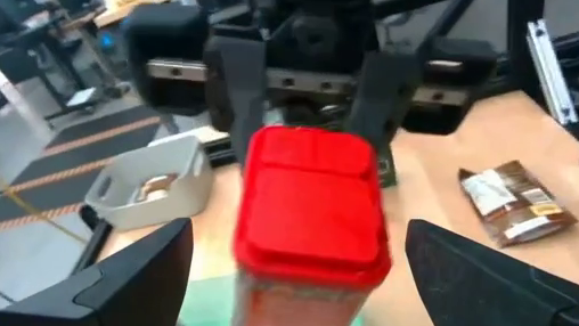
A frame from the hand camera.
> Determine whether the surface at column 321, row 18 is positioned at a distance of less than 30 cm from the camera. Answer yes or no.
yes
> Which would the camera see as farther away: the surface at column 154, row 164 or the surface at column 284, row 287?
surface at column 154, row 164
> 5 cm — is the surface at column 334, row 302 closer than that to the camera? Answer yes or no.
no
